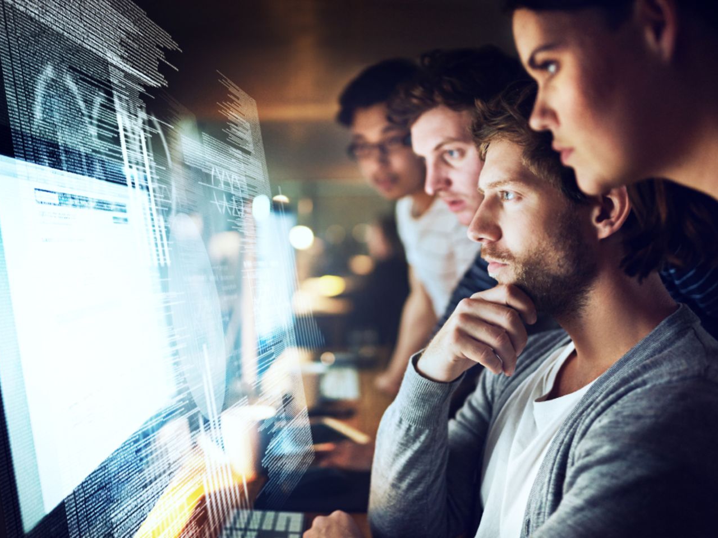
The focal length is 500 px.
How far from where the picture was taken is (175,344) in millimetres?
832

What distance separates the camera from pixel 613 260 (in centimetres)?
78

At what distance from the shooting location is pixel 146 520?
81 cm

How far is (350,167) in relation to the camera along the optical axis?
111cm

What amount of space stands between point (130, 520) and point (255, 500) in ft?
0.90

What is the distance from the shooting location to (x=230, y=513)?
96cm

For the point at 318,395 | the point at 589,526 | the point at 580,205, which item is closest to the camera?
the point at 589,526

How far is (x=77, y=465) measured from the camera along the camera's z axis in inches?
27.8

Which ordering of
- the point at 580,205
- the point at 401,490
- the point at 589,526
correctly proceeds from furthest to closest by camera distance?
the point at 401,490
the point at 580,205
the point at 589,526

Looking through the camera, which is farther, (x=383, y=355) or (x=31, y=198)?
(x=383, y=355)

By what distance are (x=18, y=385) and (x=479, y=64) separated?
92cm

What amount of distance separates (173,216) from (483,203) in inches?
20.7

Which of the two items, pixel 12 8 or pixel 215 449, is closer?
pixel 12 8

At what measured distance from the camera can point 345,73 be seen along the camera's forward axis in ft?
3.50

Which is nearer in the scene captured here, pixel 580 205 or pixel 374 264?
pixel 580 205

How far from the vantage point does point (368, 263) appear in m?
1.13

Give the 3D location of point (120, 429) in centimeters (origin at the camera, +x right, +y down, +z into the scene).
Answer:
(-35, 24, 75)

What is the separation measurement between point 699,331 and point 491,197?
1.22ft

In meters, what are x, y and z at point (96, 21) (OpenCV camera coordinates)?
(-0.40, -0.37, 0.77)

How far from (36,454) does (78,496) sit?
3.7 inches

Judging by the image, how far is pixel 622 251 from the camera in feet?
2.56

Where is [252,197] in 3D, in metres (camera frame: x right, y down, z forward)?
(-0.21, -0.14, 1.02)

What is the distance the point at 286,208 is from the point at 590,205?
23.5 inches
